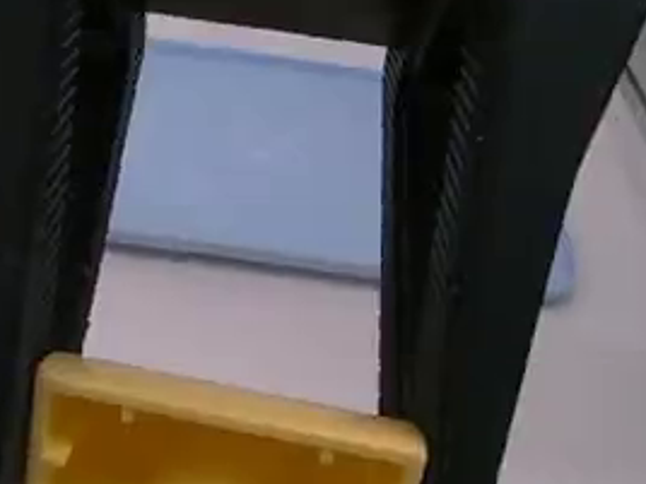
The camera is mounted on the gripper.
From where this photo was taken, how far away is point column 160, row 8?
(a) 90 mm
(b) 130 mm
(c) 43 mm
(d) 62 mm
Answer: b
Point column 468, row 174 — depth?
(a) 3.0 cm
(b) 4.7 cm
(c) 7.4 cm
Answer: c
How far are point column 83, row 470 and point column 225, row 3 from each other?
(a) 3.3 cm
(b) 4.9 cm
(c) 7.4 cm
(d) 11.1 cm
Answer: c
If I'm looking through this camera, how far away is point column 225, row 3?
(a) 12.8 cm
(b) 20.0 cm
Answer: a
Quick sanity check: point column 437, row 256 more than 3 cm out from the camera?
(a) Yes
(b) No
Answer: a
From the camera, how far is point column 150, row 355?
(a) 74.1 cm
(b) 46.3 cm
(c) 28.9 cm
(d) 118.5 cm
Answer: b
